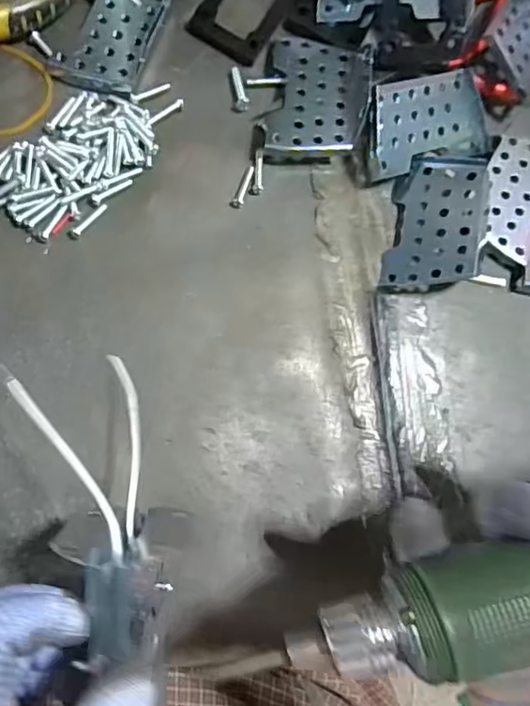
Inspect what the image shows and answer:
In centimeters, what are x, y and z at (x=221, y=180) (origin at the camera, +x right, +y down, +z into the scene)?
(-2.4, -8.9, 31.1)

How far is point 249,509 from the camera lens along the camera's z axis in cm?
28.2

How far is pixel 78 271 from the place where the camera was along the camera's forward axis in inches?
11.26

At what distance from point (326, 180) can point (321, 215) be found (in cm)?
2.0

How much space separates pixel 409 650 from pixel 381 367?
5.74 inches

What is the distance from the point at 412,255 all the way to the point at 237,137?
0.110 m

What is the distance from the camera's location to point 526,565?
20.7 centimetres

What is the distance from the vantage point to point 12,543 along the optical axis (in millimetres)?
250

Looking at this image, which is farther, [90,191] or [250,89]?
[250,89]

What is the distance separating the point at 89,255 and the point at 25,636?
0.594 feet

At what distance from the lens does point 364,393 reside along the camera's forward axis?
306 millimetres

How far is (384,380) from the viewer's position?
0.311m

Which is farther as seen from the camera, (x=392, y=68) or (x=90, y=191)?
(x=392, y=68)

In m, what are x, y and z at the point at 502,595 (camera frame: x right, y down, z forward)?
(0.074, 0.078, 0.198)

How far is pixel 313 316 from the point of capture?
0.308 m

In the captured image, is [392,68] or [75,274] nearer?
[75,274]

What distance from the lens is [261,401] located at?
29.1cm

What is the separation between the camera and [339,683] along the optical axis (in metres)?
0.419

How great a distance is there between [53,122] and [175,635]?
0.259 metres

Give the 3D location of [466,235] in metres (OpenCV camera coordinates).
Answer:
(0.097, -0.057, 0.316)

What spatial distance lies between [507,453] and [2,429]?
0.254 metres
